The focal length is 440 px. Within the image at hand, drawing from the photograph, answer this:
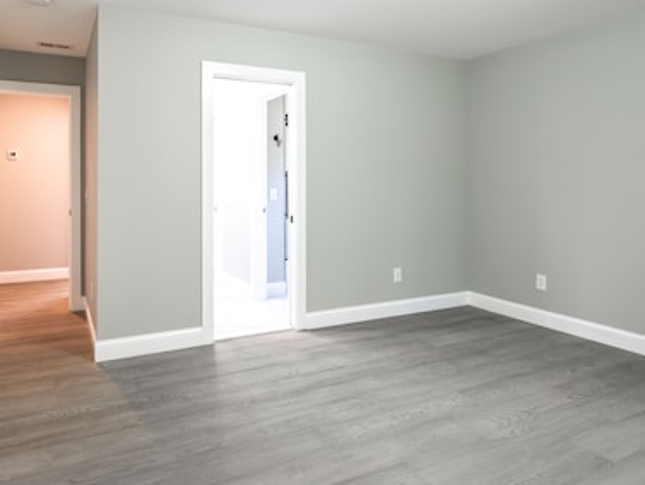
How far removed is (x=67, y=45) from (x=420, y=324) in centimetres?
416

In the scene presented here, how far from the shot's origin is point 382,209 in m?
4.39

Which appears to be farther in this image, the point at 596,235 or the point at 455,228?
the point at 455,228

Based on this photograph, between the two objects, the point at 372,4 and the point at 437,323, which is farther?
the point at 437,323

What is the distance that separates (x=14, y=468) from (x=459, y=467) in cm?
199

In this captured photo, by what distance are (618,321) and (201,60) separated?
384 cm

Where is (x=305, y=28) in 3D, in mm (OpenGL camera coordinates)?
(-159, 1807, -3561)

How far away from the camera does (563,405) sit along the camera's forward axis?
293 centimetres

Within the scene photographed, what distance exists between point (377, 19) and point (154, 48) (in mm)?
1772

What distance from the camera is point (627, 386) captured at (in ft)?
10.7

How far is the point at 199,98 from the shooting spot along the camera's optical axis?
3.23m

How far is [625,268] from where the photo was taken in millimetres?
3894

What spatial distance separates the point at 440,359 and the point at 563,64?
272 centimetres

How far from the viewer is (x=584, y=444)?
2.52 meters

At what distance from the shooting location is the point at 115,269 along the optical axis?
302 cm

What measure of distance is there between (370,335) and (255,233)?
189cm

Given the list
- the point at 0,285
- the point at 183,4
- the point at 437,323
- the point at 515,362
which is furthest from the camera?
the point at 0,285

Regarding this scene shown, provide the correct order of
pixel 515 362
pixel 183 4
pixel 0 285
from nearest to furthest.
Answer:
pixel 183 4 → pixel 515 362 → pixel 0 285

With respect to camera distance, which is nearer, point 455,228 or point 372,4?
point 372,4

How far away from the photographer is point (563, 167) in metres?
4.19

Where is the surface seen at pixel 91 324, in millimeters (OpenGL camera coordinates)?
(-1991, -699, -3570)

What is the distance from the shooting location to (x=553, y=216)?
4.31 m

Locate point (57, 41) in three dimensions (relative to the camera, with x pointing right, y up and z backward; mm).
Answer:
(-2415, 1825, -3490)
